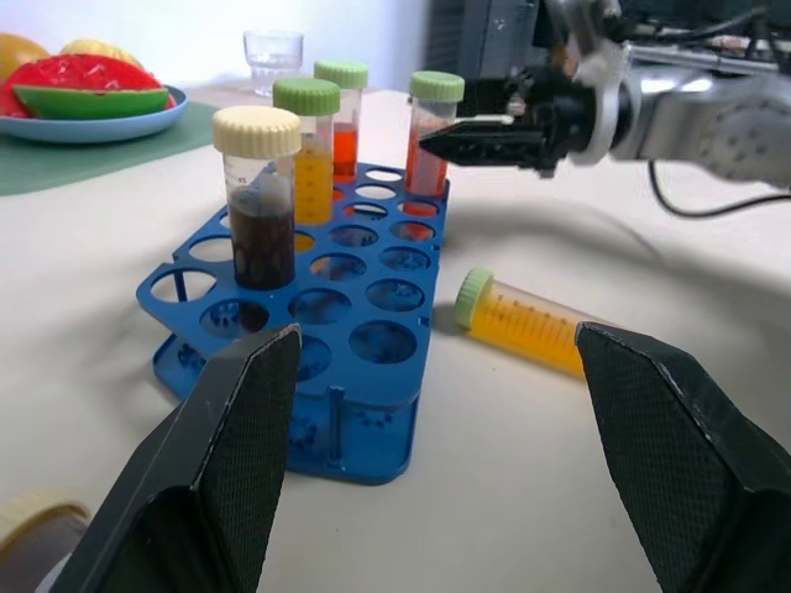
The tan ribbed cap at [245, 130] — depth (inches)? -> approximately 7.3in
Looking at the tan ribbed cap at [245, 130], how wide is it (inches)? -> approximately 1.3in
